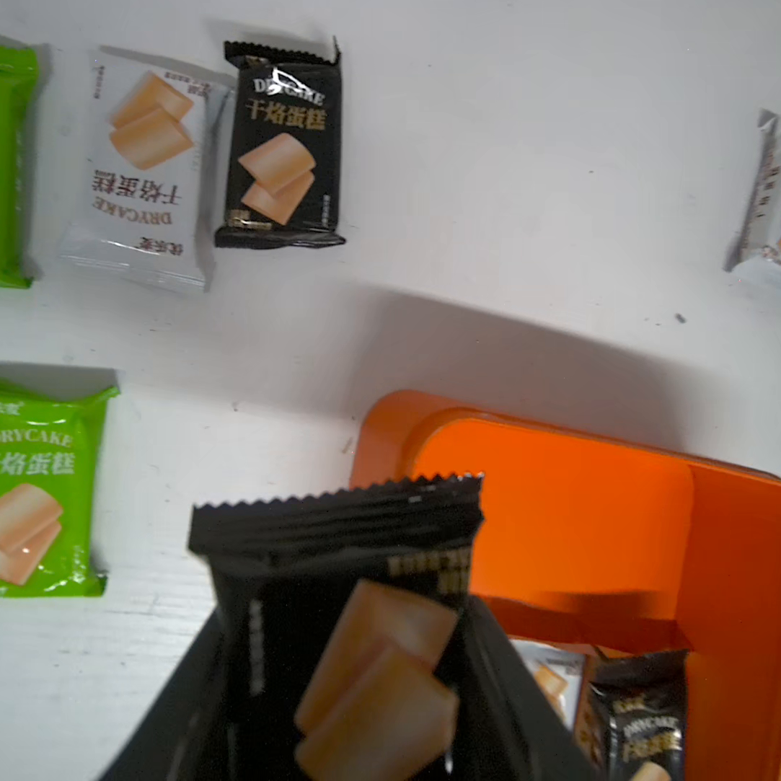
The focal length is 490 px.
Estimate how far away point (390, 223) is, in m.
0.22
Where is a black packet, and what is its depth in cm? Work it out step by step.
Location: (290, 82)
Edge pixels: (231, 144), (341, 148)
Size in pixels = √((341 − 231)² + (148 − 144)²) = 110 px
Actual size ≈ 4.3 cm
Distance from the camera = focal length × actual size / size in pixels = 490 × 4.3 / 110 = 19.2 cm
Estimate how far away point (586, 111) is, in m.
0.24
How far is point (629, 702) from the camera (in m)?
0.21
